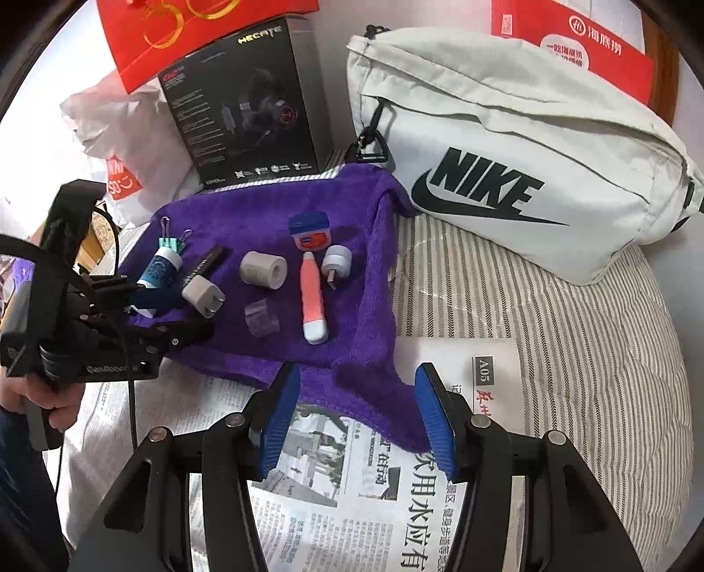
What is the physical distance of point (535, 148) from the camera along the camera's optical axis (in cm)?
14.8

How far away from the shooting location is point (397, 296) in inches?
8.61

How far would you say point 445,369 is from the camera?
17.2cm

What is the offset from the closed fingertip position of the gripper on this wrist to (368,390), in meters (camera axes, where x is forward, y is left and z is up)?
(0.010, -0.004, -0.012)

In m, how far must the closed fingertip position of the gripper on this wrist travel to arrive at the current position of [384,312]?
0.055

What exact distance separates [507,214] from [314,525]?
270 mm

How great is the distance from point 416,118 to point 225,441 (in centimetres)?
25.2

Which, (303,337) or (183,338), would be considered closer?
(183,338)

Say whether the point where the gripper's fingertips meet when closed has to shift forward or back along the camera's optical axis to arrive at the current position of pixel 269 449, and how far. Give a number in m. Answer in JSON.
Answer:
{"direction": "back", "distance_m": 0.058}

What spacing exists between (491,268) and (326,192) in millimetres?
183

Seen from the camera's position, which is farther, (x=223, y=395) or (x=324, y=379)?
(x=223, y=395)

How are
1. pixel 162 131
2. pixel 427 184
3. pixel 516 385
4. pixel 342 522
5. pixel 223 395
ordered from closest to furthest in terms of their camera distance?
pixel 342 522, pixel 516 385, pixel 223 395, pixel 427 184, pixel 162 131

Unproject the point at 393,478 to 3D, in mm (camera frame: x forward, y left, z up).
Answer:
(139, -22, -110)

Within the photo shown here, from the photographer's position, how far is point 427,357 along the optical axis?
180 mm

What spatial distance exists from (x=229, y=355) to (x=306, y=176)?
290mm

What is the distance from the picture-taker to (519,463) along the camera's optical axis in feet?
0.198

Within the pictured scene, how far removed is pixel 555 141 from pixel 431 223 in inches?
6.05

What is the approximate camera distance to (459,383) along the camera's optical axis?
0.164m

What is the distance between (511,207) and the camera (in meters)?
0.185

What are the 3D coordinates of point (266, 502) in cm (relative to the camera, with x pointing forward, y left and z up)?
(13.4, 6.1, -13.5)

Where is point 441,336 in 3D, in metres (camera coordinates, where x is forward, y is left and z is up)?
(0.192, -0.062, -0.028)

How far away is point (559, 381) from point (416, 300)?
135 mm

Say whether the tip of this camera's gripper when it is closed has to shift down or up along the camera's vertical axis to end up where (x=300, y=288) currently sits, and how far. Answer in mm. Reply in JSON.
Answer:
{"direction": "up", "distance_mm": 45}

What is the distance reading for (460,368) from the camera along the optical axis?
170 millimetres

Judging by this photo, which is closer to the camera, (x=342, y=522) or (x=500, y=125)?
(x=342, y=522)

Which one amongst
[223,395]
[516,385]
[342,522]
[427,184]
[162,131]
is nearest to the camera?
[342,522]

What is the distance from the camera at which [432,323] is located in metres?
0.200
